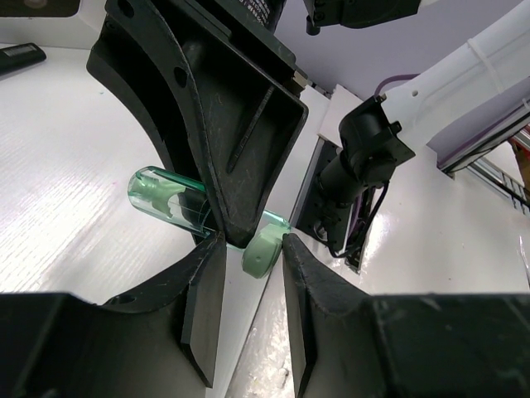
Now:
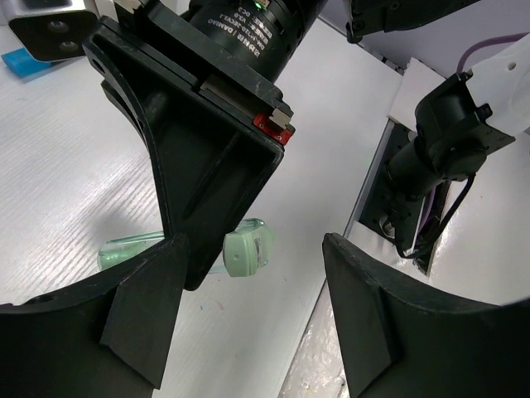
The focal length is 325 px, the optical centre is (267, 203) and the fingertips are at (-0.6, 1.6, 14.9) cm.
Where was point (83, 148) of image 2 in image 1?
[20, 162]
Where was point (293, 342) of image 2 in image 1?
[239, 340]
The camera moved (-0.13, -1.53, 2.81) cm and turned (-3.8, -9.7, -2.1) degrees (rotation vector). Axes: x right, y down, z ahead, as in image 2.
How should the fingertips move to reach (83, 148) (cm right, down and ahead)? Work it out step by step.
Same point in image 1: (20, 162)
Lens distortion: small
With the camera's turn undone = (20, 162) rotated by (3.8, 9.7, 2.1) degrees = (97, 138)
Shift in x = 97 - 83 = 14 px
Pixels from centre = 97 - 267 = -170 px
Depth = (focal length * move right - pixels from centre * move ahead) / shift = (325 * (-0.13) - (-170) * 2.81) / 14 = (-42.25 - (-477.7)) / 14 = 435.45 / 14 = 31.1 cm
Right of the camera: about -17.8 cm
Down from the camera: about -5.3 cm
From the fingertips = (right, down, depth) - fingertips = (-17.8, -5.3, 31.1) - (-0.6, 1.6, 14.9) = (-17.2, -6.9, 16.2) cm
Between the fingers? no
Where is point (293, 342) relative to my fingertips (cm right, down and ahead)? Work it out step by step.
Same point in image 1: (239, 340)
Lens distortion: small
With the camera's turn undone = (239, 340) rotated by (3.8, 9.7, 2.1) degrees = (290, 315)
Shift in y = 315 - 342 = -27 px
Pixels from centre = 315 - 203 = 112 px
Depth = (focal length * move down - pixels from centre * move ahead) / shift = (325 * (-1.53) - 112 * 2.81) / (-27) = (-497.25 - 314.72) / (-27) = -811.97 / (-27) = 30.1 cm
Right of the camera = (x - centre x) * depth / focal length = (293 - 267) * 30.1 / 325 = 2.4 cm
Down from the camera = (y - centre y) * depth / focal length = (342 - 203) * 30.1 / 325 = 12.9 cm
From the fingertips = (right, down, depth) - fingertips = (2.4, 12.9, 30.1) - (-0.6, 1.6, 14.9) = (3.0, 11.3, 15.2) cm
Between the fingers? no
